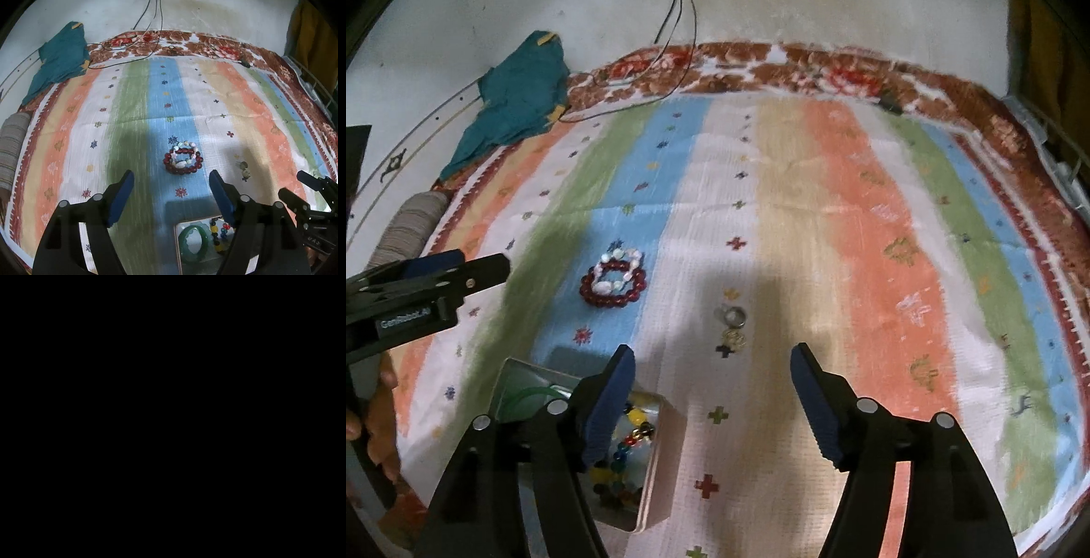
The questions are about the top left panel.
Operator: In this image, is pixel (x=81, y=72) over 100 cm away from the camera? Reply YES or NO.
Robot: NO
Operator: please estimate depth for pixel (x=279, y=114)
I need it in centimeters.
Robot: 38.4
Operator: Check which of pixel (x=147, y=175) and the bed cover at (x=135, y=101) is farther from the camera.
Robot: bed cover at (x=135, y=101)
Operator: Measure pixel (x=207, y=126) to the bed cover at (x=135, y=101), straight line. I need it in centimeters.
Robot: 21.5
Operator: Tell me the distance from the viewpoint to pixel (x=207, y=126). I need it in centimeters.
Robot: 31.4
